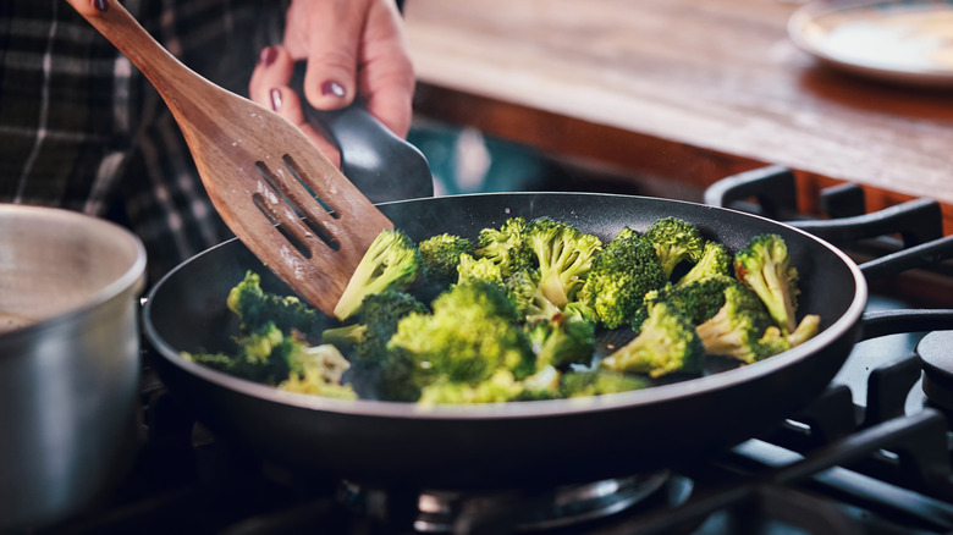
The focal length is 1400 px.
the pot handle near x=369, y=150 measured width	0.032 metres.
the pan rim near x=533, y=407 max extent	0.235 metres.
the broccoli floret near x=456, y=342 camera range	0.543 metres.
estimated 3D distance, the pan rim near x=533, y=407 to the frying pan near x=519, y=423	0.007 metres.
